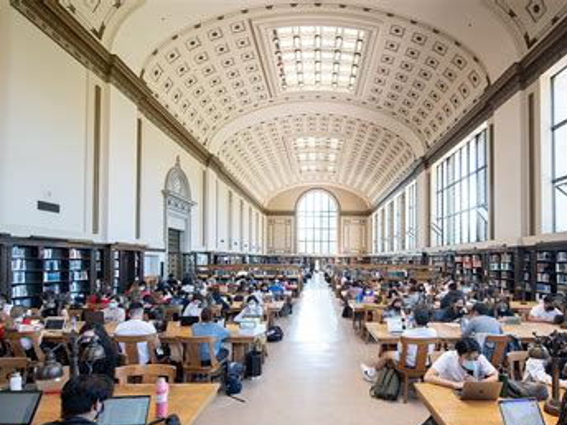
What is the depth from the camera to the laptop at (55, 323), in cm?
501.6
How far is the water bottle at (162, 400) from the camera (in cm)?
229.5
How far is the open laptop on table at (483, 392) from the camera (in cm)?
261.3
